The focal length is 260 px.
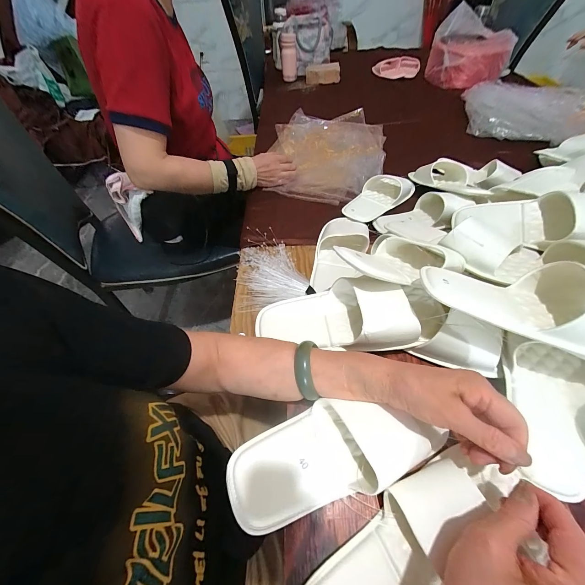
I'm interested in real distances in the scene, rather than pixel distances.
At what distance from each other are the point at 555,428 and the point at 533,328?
0.11 meters

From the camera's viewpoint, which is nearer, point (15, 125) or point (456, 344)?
point (456, 344)

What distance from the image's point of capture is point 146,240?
81.9cm

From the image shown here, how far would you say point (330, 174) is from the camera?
2.149ft

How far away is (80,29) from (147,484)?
759 millimetres

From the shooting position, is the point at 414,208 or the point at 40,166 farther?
the point at 40,166

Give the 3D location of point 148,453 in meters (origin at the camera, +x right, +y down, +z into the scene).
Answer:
(-0.119, 0.133, 0.212)

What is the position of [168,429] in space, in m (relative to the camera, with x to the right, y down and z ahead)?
(-0.117, 0.128, 0.241)

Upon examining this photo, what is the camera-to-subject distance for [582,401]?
282 millimetres

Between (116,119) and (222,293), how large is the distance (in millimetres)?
916

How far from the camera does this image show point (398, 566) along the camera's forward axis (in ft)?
0.73

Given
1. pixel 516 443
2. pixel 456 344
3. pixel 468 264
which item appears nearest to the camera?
pixel 516 443

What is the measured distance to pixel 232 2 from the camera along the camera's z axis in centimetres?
116.3

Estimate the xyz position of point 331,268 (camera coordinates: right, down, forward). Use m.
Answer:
(0.076, -0.046, 0.496)

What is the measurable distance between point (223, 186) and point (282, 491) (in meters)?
0.61

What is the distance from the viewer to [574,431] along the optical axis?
0.894 ft

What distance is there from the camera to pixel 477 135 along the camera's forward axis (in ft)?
2.78

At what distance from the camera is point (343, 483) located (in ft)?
0.85

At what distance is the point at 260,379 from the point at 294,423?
6.2 centimetres

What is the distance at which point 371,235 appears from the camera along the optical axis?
0.58 meters

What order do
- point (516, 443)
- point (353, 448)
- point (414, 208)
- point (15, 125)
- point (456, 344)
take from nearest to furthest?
point (516, 443)
point (353, 448)
point (456, 344)
point (414, 208)
point (15, 125)

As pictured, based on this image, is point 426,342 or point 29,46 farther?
point 29,46

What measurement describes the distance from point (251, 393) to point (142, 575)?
0.531 ft
